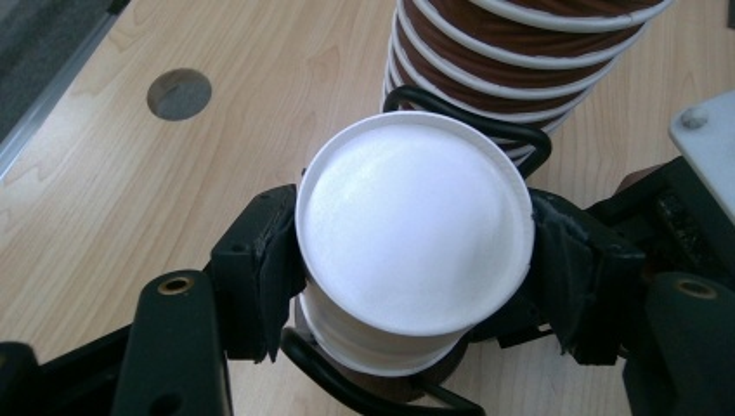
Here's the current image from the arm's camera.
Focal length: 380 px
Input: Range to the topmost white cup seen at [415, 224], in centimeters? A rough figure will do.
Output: 9 centimeters
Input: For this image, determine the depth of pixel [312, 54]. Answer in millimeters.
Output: 310 millimeters
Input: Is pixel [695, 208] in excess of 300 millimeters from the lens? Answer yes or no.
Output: no
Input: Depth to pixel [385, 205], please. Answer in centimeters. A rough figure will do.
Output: 9 centimeters
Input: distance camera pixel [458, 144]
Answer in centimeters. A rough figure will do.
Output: 10 centimeters
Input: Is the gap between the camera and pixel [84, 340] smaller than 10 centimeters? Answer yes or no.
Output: no
